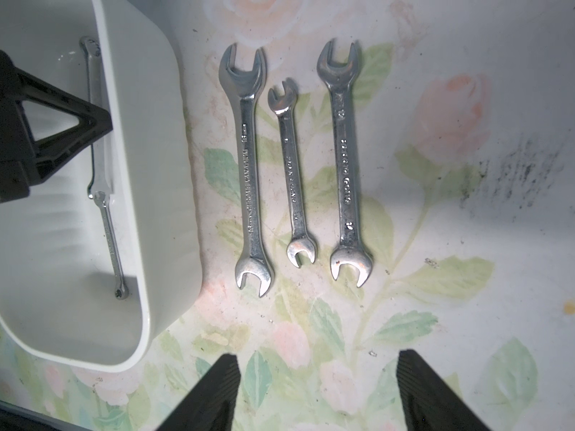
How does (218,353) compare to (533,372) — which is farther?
(218,353)

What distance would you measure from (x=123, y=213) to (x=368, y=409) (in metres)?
0.27

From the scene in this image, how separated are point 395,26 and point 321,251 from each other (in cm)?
14.3

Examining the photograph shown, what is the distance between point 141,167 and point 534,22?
0.757 ft

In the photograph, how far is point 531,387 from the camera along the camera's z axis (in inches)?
5.55

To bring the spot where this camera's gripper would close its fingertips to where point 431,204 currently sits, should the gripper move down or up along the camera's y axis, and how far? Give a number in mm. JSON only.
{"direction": "up", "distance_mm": 59}

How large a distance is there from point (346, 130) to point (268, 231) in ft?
0.30

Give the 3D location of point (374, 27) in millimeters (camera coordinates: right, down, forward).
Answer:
(55, -109, 149)

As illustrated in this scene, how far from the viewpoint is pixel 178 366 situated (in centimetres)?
24.8

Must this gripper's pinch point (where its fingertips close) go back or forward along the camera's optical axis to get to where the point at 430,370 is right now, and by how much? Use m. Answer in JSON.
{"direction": "back", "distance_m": 0.019}

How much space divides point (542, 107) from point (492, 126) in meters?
0.03

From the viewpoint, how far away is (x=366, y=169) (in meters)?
0.16

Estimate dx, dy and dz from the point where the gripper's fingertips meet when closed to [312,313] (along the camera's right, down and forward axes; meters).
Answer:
(0.011, 0.020, 0.096)

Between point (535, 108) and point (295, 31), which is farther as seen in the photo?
point (295, 31)

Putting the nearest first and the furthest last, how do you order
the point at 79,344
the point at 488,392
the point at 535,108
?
the point at 535,108 → the point at 488,392 → the point at 79,344

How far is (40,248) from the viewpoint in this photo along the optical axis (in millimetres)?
231

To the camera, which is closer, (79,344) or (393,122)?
(393,122)

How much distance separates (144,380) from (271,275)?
0.20 metres

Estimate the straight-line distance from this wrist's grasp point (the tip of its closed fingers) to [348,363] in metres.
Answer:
0.11

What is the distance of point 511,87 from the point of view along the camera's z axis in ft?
0.42

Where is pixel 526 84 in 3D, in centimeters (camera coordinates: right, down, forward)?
(13.4, -6.9, 12.5)

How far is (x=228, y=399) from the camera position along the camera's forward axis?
0.09m

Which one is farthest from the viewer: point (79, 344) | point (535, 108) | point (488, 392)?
point (79, 344)

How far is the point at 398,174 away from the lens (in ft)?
0.51

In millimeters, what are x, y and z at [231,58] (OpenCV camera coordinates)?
(-40, -107, 185)

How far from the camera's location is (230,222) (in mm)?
204

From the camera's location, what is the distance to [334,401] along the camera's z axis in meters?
0.19
